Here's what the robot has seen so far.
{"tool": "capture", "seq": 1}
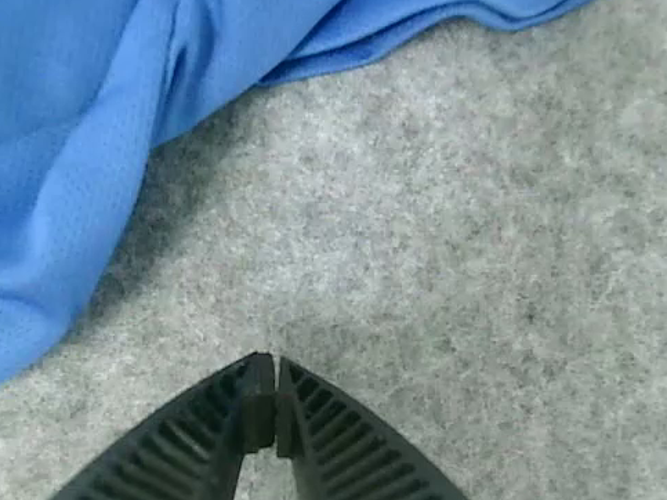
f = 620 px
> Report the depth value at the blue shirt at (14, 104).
0.126 m
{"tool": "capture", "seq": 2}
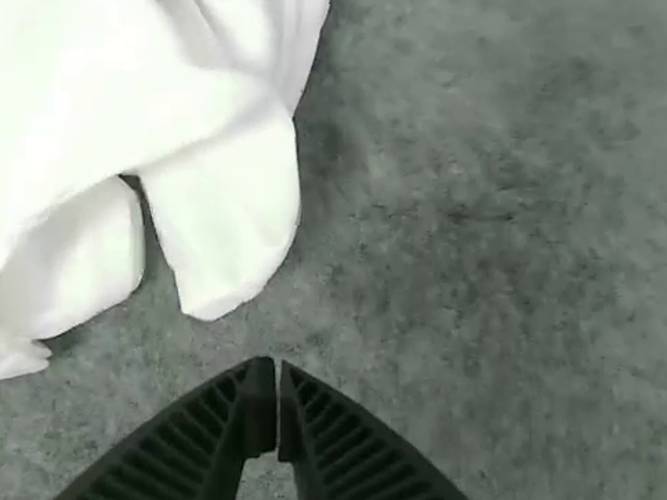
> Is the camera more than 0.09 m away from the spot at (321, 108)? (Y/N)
Y
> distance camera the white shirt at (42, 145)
0.161 m
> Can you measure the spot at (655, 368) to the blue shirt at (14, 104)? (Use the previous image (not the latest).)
0.150 m
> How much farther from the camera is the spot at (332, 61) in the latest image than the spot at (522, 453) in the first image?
0.069 m
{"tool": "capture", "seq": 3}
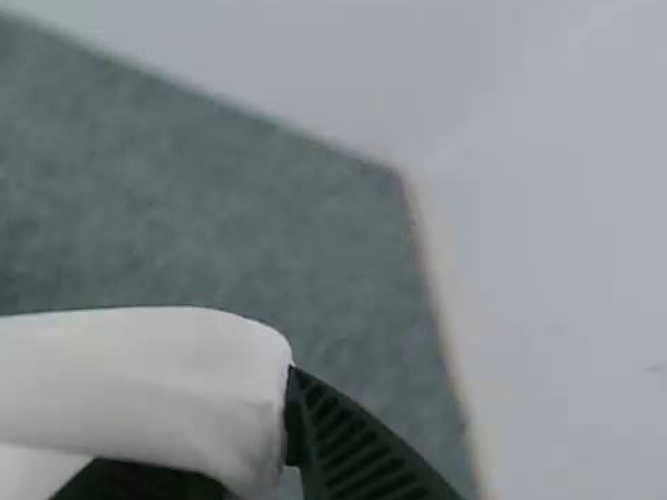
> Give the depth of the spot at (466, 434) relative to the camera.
0.582 m
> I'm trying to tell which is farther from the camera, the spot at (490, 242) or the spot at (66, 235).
the spot at (490, 242)
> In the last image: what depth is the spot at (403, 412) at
0.546 m
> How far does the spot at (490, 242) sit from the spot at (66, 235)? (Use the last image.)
0.388 m
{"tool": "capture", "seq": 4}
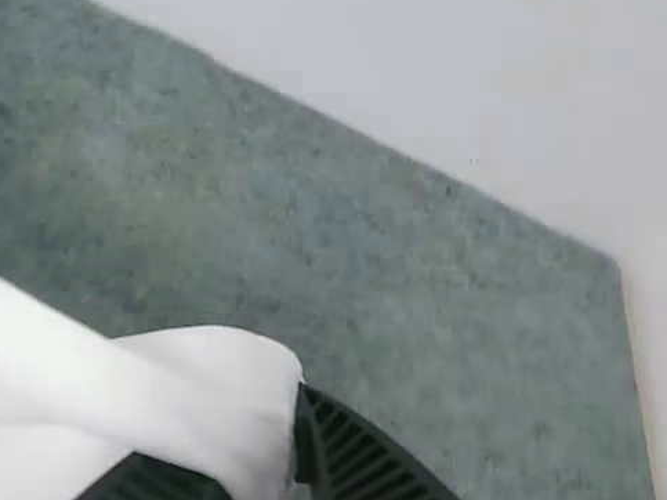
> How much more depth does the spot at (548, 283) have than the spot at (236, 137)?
0.109 m
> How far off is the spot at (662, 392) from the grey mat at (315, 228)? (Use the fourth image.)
0.293 m
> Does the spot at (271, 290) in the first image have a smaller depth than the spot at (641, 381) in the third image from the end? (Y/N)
Y
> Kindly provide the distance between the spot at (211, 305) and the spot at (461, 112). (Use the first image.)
0.074 m
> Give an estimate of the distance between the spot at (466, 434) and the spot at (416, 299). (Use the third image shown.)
0.140 m
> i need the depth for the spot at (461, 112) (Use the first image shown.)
0.149 m
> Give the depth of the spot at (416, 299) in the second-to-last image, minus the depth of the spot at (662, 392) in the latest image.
0.173 m
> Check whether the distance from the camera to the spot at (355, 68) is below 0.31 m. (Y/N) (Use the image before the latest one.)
N
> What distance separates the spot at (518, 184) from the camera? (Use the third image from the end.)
0.223 m
